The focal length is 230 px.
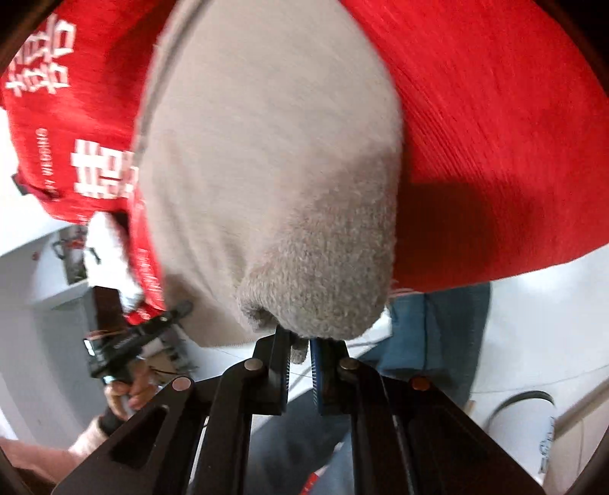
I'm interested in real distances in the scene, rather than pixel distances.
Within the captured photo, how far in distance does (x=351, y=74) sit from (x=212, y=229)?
0.435 ft

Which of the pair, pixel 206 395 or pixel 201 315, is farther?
pixel 201 315

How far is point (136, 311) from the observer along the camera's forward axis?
943mm

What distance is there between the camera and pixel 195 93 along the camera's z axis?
0.13 metres

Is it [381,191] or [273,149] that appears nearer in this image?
[381,191]

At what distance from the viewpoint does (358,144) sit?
0.08m

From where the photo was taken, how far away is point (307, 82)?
3.23 inches

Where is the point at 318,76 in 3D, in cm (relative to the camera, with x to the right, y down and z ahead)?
(0.9, -7.8, 7.8)

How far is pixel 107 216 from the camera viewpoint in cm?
84.3

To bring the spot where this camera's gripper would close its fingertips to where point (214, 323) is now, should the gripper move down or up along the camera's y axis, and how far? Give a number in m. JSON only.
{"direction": "down", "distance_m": 0.031}

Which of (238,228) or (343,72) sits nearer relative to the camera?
(343,72)

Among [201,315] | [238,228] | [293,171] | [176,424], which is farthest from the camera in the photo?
[201,315]

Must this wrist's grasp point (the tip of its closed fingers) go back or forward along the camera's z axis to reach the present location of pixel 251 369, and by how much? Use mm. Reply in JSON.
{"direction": "back", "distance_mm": 56}

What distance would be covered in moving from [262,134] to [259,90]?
0.085 ft

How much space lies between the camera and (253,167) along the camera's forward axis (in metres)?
0.12

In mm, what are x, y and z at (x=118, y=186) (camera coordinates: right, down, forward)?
(-696, -280, 674)

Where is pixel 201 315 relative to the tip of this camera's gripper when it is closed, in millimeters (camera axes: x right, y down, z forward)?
(-107, 25, 105)

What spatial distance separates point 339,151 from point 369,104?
0.02m

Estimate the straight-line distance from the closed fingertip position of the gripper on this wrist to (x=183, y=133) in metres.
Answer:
0.17

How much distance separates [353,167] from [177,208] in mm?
166

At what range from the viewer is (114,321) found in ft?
0.76

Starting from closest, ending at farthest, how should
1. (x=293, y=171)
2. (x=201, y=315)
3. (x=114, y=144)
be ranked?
(x=293, y=171), (x=201, y=315), (x=114, y=144)

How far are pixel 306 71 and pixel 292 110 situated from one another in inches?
0.83

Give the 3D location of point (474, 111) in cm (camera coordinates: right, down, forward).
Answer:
(6.2, -5.2, 5.2)

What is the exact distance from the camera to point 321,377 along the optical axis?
0.07 metres

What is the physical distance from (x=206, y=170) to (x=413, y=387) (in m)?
0.17

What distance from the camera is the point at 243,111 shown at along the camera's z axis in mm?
108
